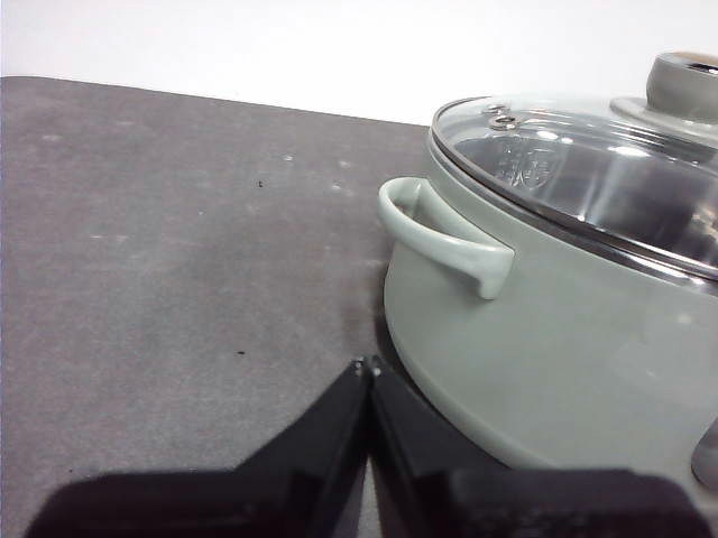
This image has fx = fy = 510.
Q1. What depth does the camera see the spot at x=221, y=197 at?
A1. around 46.3 centimetres

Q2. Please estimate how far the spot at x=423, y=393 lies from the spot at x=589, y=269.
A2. around 13.0 centimetres

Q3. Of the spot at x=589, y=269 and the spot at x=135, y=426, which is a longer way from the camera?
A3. the spot at x=135, y=426

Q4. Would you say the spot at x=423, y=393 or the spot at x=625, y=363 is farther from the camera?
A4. the spot at x=423, y=393

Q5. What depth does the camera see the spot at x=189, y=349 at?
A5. around 29.7 centimetres

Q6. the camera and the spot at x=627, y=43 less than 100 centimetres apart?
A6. yes

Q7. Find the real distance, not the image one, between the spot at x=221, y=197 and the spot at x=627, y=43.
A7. around 61.5 centimetres

